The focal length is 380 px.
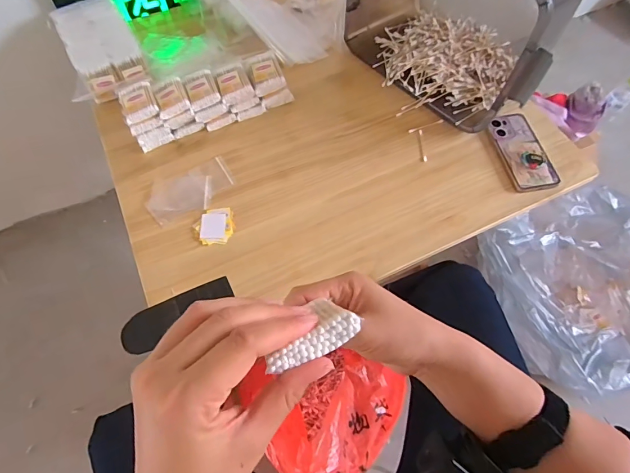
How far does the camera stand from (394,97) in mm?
749

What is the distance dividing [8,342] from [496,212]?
1.327 m

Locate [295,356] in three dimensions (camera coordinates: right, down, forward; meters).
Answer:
(-0.011, 0.067, 0.216)

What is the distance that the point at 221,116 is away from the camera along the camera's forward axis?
2.309ft

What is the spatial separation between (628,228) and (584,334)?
1.168 ft

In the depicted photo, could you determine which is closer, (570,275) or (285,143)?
(285,143)

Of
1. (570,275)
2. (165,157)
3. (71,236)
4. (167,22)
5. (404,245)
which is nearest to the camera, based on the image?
(404,245)

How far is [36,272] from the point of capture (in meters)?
1.183

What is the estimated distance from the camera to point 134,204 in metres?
0.641

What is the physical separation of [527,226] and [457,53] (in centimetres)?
56.5

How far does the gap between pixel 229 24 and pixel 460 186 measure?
581mm

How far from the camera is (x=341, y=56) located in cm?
78.5

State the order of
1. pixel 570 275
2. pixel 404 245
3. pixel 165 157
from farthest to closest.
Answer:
1. pixel 570 275
2. pixel 165 157
3. pixel 404 245

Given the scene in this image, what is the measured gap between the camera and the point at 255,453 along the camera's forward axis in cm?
20.2

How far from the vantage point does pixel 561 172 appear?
666mm

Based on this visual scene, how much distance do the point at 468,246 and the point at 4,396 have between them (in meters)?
1.383

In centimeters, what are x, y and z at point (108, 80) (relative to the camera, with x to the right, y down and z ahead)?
(-38.4, -29.1, 71.5)

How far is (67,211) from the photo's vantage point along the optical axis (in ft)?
3.973

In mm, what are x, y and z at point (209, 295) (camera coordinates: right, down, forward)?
(-159, 89, 579)

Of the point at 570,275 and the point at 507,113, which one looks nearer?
the point at 507,113

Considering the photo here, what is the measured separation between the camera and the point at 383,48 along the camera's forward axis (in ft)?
2.607

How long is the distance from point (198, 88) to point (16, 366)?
0.989 m

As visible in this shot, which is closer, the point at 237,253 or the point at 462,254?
the point at 237,253
